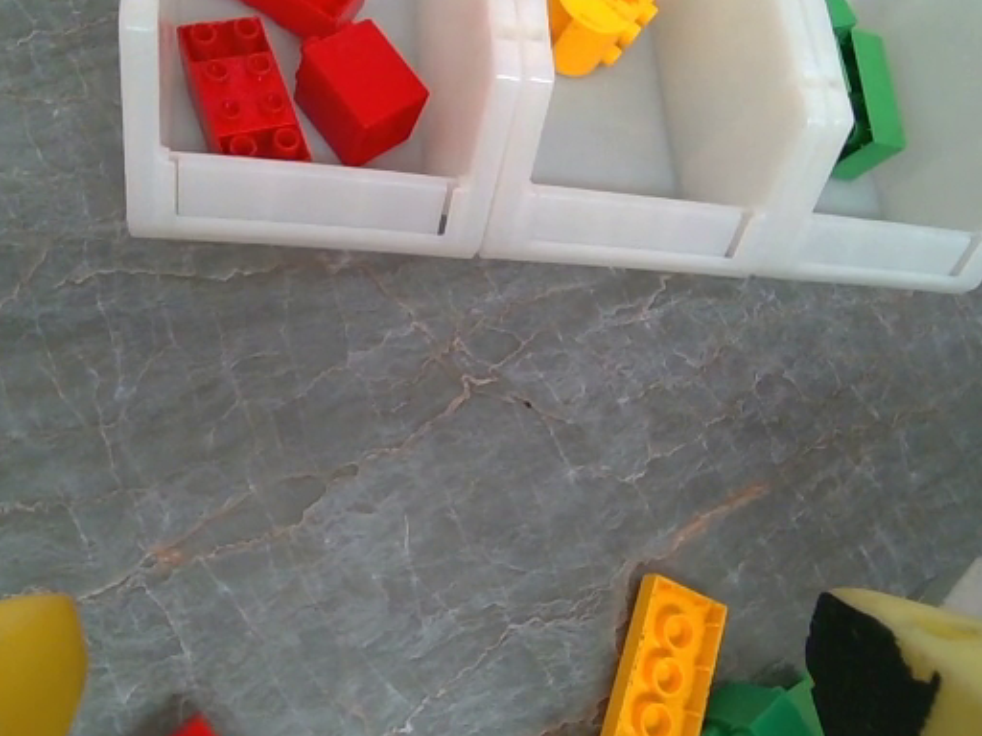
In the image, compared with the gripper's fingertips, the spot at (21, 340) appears higher.
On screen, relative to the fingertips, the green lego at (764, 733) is lower.
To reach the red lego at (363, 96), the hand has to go left.
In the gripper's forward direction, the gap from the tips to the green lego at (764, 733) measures 10.5 cm.
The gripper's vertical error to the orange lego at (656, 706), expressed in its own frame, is 15.1 cm down.
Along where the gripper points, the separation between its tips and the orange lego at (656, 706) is 11.2 cm.
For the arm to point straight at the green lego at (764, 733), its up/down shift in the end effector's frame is 15.5 cm down.
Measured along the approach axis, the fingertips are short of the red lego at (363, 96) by 22.0 cm.
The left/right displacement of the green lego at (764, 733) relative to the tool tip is 11.3 cm to the right.
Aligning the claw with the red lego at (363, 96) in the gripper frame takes 2.7 cm to the left and 3.6 cm up.
